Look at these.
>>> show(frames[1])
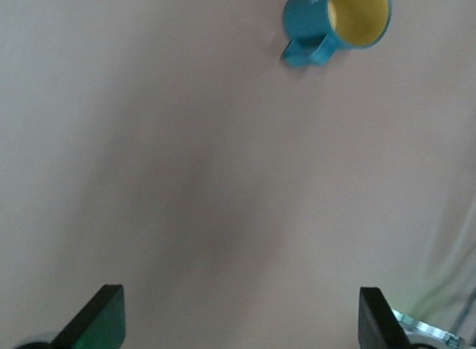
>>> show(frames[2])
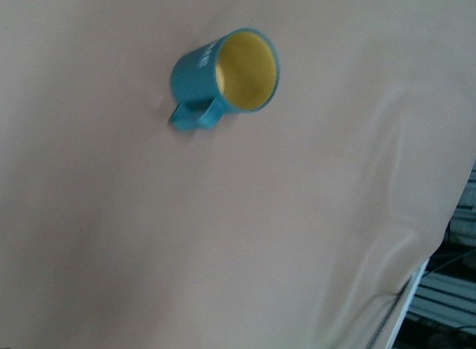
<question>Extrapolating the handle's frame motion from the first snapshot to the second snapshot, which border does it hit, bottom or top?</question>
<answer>Bottom.</answer>
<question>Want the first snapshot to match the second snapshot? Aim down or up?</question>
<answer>Up.</answer>
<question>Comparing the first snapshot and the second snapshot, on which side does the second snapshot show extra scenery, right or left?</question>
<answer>Right.</answer>
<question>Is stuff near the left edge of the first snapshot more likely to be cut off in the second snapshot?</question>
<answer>Yes.</answer>
